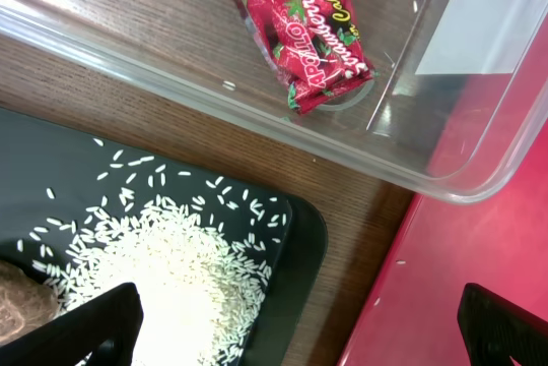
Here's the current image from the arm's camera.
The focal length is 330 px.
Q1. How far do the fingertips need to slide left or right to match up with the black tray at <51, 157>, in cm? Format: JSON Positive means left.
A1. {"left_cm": 12.6}

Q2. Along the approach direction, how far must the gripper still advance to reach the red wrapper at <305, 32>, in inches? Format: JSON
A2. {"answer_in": 3.7}

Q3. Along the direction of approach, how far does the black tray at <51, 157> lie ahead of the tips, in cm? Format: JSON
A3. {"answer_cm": 8.2}

